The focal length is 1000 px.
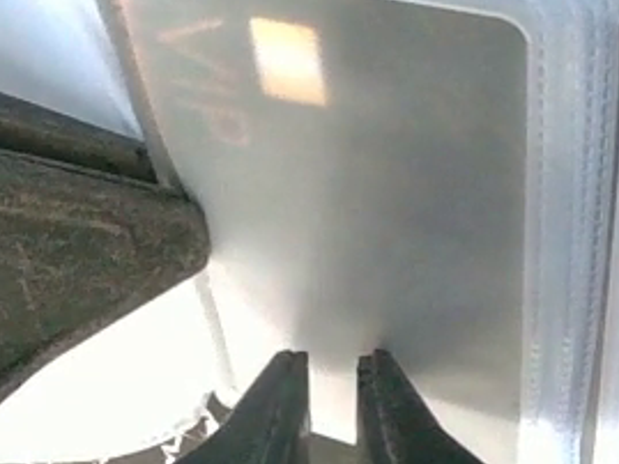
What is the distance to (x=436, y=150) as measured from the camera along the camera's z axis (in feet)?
0.38

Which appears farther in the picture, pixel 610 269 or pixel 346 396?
pixel 346 396

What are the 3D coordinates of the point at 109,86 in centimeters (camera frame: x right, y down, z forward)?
(-2.7, -2.0, 13.6)

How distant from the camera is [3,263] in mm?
124

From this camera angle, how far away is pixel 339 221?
13.1 centimetres

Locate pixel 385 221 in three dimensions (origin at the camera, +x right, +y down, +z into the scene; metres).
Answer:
(0.010, -0.001, 0.127)

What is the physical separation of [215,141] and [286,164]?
0.034 ft

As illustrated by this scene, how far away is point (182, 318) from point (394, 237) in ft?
0.16

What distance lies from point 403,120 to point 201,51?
2.7cm

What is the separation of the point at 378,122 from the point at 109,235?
0.128 feet

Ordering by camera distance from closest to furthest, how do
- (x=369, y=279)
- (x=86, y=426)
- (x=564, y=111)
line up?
(x=564, y=111), (x=369, y=279), (x=86, y=426)

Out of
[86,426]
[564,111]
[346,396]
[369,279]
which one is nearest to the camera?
[564,111]

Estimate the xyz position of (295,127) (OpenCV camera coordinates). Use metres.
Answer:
(-0.002, -0.013, 0.124)

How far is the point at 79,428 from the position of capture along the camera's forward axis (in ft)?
0.70

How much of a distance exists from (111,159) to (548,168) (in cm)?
6.0

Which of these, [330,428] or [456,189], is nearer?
[456,189]

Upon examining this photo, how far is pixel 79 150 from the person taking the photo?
135 millimetres

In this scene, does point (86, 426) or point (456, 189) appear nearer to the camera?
point (456, 189)

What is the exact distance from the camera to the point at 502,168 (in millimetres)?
114

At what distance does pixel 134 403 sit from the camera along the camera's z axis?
19.7cm

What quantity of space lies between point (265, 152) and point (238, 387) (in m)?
0.06

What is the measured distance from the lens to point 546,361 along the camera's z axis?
13.3 cm

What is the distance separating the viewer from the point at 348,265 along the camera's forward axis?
136mm
